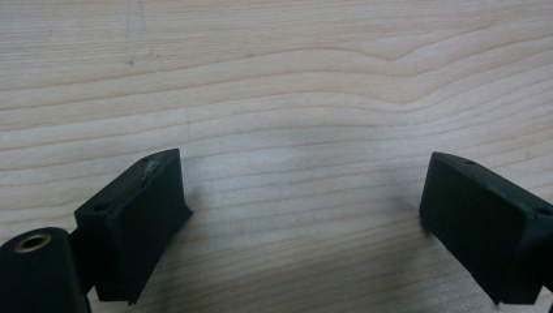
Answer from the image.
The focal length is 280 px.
[INFO] the surface at (x=470, y=252) depth value: 70 millimetres
[INFO] true distance the surface at (x=249, y=222) to the surface at (x=304, y=271): 24 millimetres
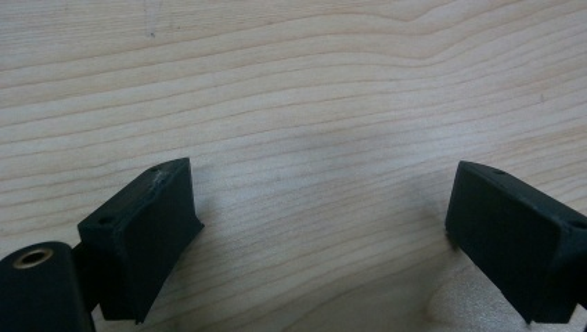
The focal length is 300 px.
[INFO] the surface at (x=146, y=195) depth value: 71 millimetres
[INFO] true distance the surface at (x=370, y=159) to the surface at (x=270, y=246): 48 millimetres
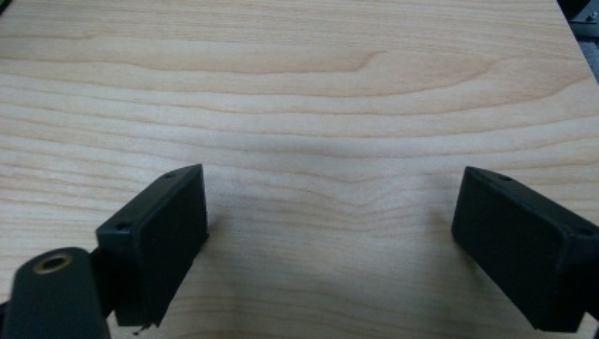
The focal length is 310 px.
[INFO] the surface at (x=424, y=122) depth value: 122 millimetres
[INFO] true distance the surface at (x=399, y=28) to the surface at (x=387, y=129): 59 millimetres
